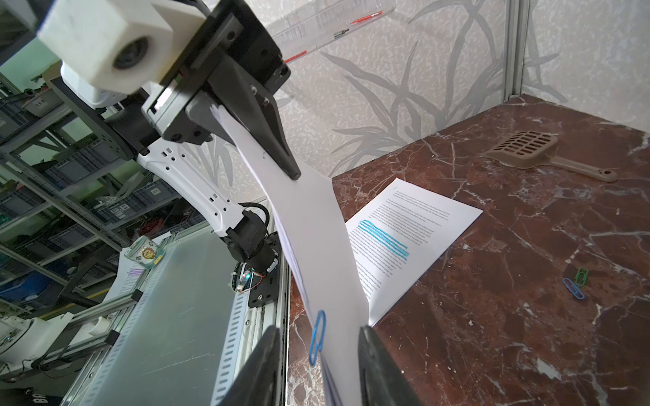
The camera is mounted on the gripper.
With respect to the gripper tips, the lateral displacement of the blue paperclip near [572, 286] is 0.332 m to the right.
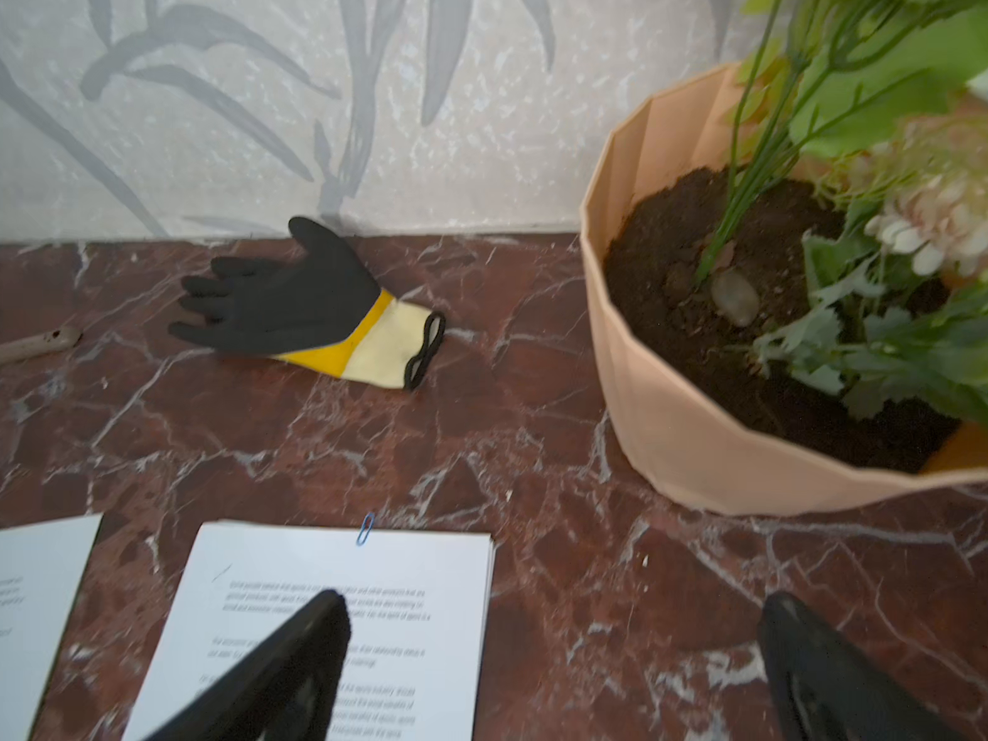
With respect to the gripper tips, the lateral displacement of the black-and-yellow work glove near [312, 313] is 0.204 m to the left.
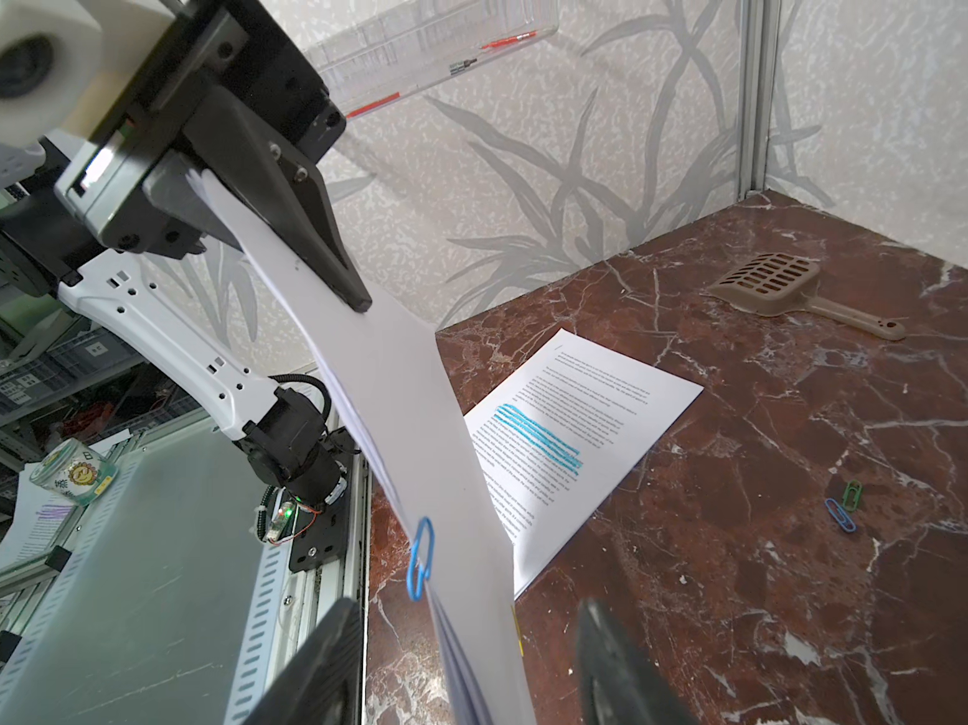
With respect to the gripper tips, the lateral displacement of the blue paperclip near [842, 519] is 0.296 m to the right.
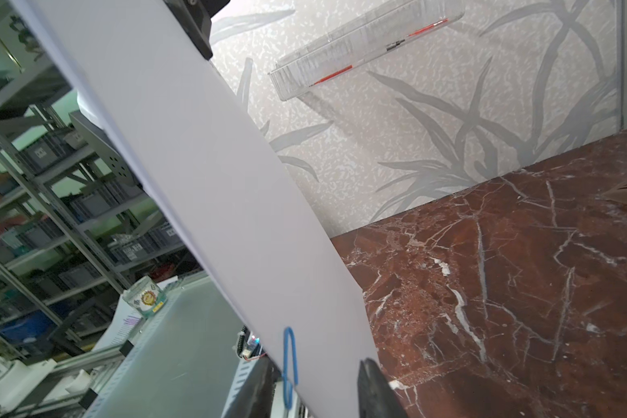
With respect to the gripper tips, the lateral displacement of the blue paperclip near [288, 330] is 0.010 m to the left.
